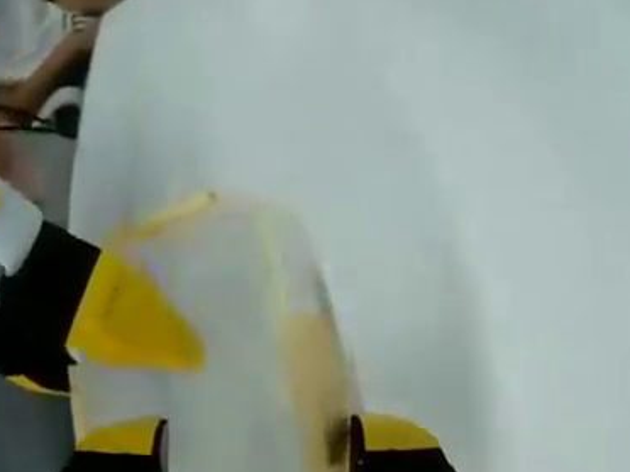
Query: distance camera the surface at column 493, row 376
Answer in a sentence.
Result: It's about 15.6 centimetres away.
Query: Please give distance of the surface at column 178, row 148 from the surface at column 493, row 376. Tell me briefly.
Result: About 25.8 centimetres.
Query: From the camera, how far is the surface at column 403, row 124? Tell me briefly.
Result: Depth: 21.1 centimetres.
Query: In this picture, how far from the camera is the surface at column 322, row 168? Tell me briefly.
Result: Approximately 21.6 centimetres.
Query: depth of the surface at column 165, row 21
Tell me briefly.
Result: Roughly 32.9 centimetres.
